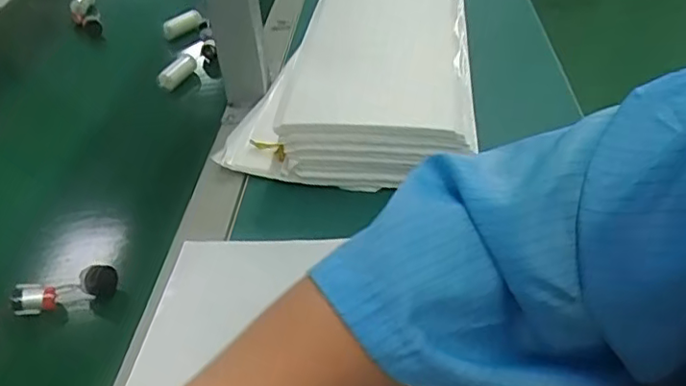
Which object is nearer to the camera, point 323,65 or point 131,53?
point 323,65

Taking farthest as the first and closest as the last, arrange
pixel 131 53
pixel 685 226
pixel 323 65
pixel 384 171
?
pixel 131 53 > pixel 323 65 > pixel 384 171 > pixel 685 226

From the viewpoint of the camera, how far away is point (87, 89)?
1243 mm

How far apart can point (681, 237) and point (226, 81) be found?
1.503 feet

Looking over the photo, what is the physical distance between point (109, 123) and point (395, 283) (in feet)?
3.86

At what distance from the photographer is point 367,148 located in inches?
18.39

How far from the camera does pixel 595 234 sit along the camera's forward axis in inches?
9.01

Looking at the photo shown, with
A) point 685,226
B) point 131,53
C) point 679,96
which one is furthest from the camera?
point 131,53

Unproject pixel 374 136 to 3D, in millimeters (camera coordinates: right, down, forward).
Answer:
(24, -43, 463)

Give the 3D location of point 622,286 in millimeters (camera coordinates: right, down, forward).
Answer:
(106, 35, 226)

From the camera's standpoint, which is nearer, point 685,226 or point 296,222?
point 685,226

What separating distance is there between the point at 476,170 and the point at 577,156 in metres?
0.05

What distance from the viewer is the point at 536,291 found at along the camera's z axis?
0.24 meters

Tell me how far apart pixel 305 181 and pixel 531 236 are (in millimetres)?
272

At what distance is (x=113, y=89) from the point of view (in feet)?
4.01

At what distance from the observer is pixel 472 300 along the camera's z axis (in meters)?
0.24

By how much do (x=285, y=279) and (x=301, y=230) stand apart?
0.06 meters

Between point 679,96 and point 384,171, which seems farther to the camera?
point 384,171

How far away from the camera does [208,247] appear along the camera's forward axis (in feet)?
1.46

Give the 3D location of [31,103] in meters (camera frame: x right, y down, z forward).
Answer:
(-0.665, -0.191, 1.283)

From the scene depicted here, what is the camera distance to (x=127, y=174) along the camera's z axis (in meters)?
1.33

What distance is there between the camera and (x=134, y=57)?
116.6cm

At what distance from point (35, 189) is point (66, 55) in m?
0.37
